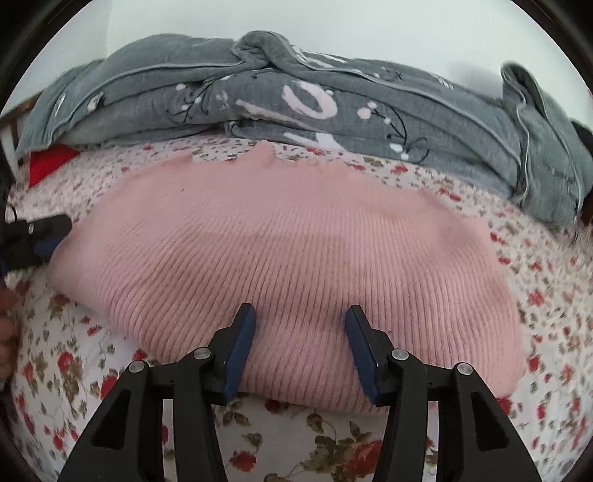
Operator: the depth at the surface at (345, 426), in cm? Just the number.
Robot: 8.0
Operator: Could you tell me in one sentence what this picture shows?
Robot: A gripper with two black fingers is held over a pink ribbed knit garment lying on a floral sheet, with a bunched-up grey patterned cover behind it.
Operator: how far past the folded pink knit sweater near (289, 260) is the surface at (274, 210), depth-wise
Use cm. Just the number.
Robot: 3.8
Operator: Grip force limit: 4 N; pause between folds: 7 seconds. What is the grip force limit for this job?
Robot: 4 N
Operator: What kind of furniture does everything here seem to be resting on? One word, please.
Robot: Bed
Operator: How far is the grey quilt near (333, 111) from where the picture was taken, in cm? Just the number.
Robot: 32.1
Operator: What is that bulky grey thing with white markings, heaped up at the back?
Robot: A bunched-up quilt or blanket
